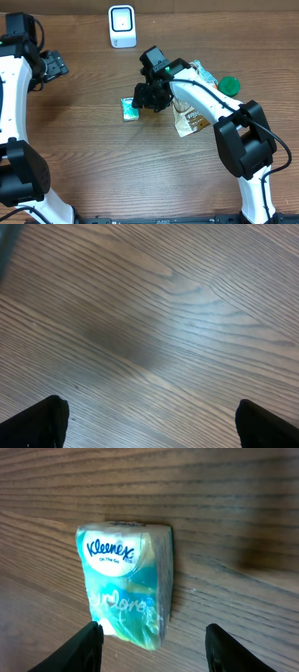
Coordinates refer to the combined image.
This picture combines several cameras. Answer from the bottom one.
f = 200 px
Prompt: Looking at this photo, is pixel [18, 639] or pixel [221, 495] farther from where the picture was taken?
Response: pixel [18, 639]

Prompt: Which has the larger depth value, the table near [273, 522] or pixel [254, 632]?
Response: pixel [254, 632]

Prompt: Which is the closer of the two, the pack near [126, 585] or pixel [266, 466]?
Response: pixel [266, 466]

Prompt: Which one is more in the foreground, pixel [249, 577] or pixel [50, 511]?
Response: pixel [249, 577]

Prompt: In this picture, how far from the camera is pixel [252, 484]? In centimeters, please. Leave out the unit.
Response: 9.3

